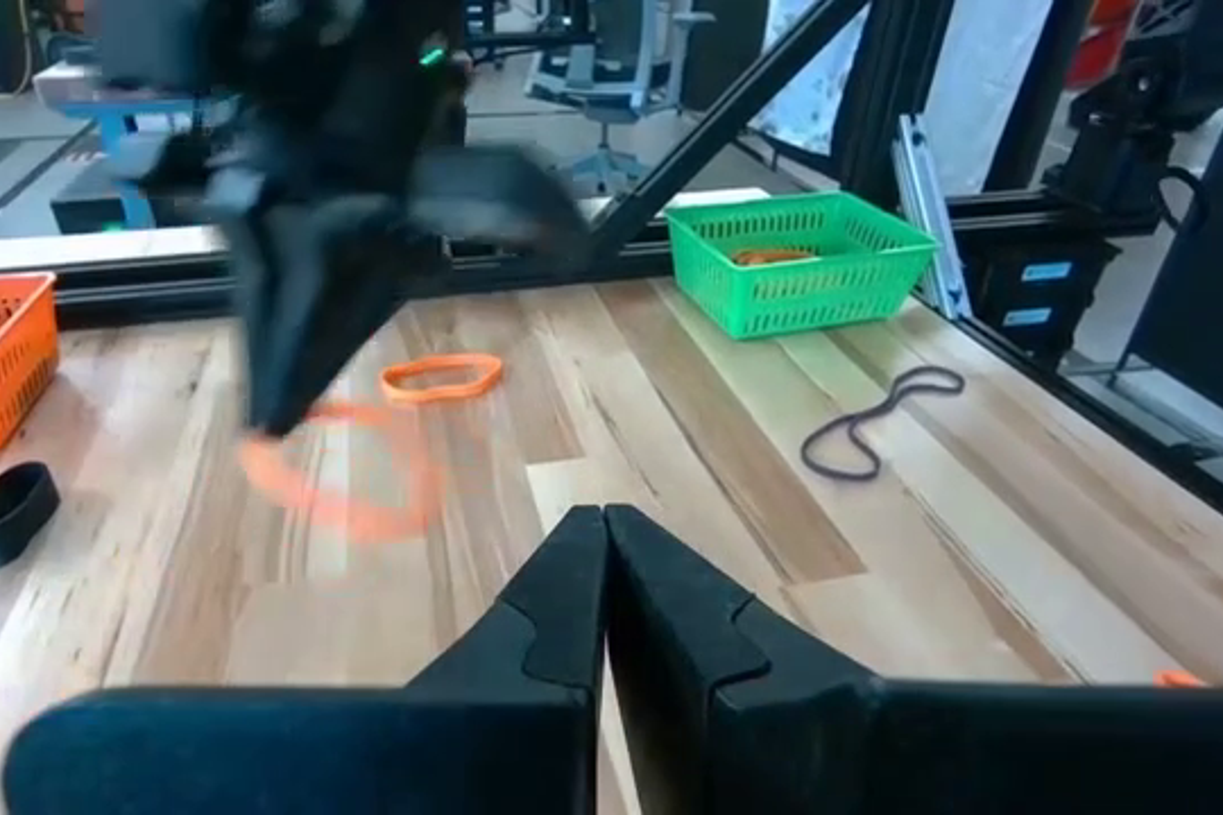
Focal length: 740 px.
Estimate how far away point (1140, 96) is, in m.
0.580
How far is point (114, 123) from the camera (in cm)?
136.7
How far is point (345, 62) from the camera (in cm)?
22.4
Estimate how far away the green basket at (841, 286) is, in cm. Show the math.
Actual size ≈ 16.6 cm
Edges: (675, 276), (934, 250)
Size in the image = √((934 − 675)² + (276 − 250)²) = 260 px
Depth = focal length × actual size ÷ size in the image = 740 × 16.6 ÷ 260 = 47.2 cm
